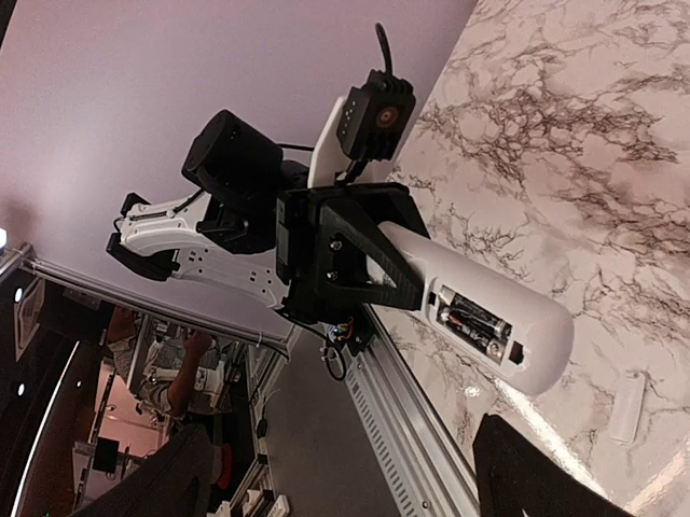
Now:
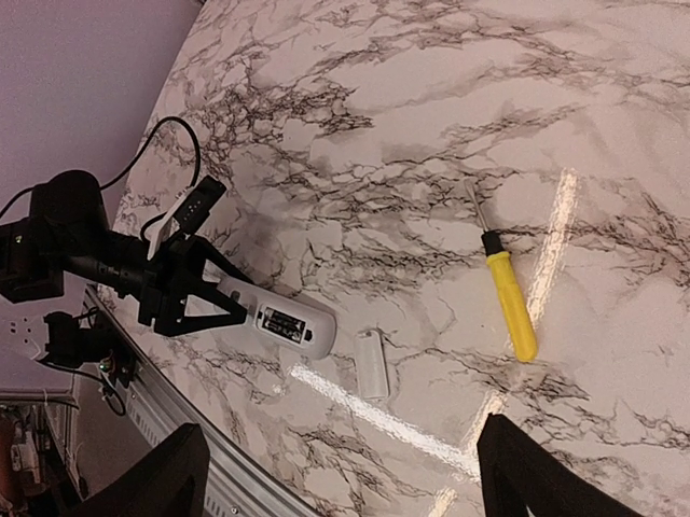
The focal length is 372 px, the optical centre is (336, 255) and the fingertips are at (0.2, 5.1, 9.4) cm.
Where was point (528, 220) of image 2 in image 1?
out of view
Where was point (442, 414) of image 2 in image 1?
[674, 476]
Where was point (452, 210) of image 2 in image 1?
out of view
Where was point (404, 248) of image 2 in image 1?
out of view
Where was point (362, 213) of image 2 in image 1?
[658, 252]
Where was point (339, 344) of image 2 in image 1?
[603, 377]
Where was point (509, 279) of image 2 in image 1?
out of view
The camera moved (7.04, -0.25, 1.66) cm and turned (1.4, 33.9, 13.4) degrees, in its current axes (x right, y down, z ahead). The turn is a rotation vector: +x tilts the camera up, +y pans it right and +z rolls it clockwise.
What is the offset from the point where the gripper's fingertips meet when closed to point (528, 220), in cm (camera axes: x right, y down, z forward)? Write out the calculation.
Match in image 1: out of view, so can't triangulate
Estimated depth ~ 26.0 cm
Right of the camera ~ 14.8 cm
Down from the camera ~ -2.7 cm
Offset = (right, down, depth) - fingertips = (14.8, -2.7, 26.0) - (0.2, 5.1, 9.4) = (14.6, -7.8, 16.6) cm
Would closing now pinch that exact spot? no
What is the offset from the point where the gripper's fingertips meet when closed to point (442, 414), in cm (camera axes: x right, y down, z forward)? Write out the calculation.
Match in image 1: (674, 476)
Lens distortion: too large to triangulate
Estimated depth ~ 27.1 cm
Right of the camera ~ 8.5 cm
Down from the camera ~ 12.6 cm
Offset = (right, down, depth) - fingertips = (8.5, 12.6, 27.1) - (0.2, 5.1, 9.4) = (8.3, 7.5, 17.7) cm
Would closing now pinch that exact spot? no
